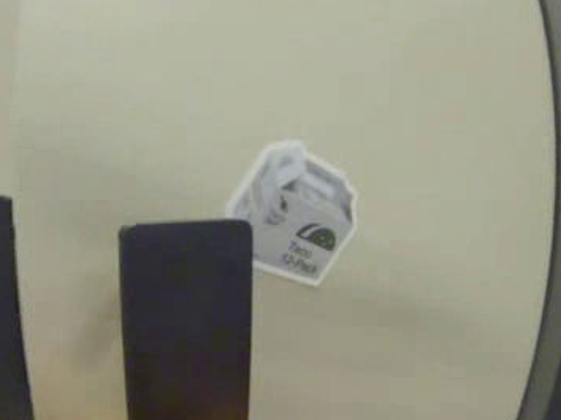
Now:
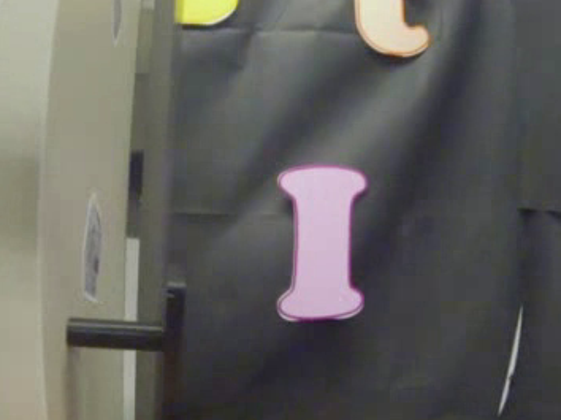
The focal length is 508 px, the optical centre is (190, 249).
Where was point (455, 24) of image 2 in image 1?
out of view
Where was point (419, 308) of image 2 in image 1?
out of view
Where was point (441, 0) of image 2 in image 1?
out of view
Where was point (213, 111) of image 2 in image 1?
hidden
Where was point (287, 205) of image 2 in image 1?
hidden
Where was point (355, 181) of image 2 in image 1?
out of view
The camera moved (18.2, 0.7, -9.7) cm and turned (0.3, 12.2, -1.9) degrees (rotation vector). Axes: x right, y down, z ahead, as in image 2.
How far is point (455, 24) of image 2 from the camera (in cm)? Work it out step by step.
In image 1: out of view, so can't triangulate
Depth by eye ~ 83.6 cm
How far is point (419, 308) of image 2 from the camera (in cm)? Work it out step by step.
In image 1: out of view, so can't triangulate
Depth by eye ~ 91.5 cm
